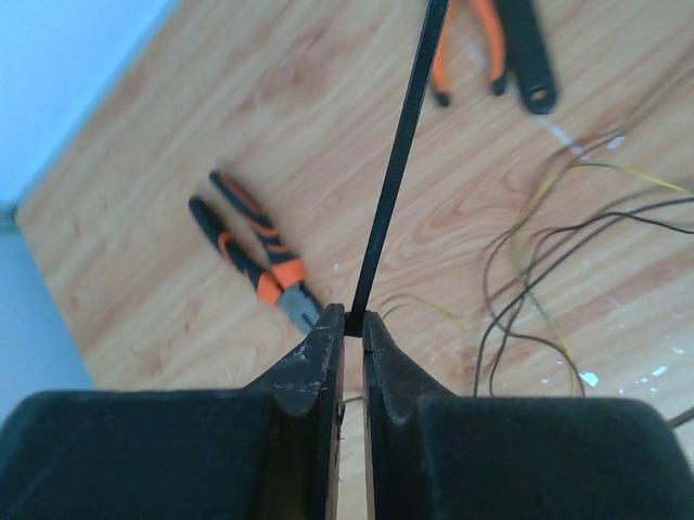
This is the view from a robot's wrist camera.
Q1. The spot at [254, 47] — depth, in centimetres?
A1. 38.2 cm

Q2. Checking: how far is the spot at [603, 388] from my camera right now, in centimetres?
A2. 28.8 cm

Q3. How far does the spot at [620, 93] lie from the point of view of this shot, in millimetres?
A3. 272 mm

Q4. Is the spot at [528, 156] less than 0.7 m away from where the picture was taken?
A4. Yes

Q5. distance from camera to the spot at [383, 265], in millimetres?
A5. 347 mm

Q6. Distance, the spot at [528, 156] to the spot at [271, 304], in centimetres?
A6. 23.8 cm

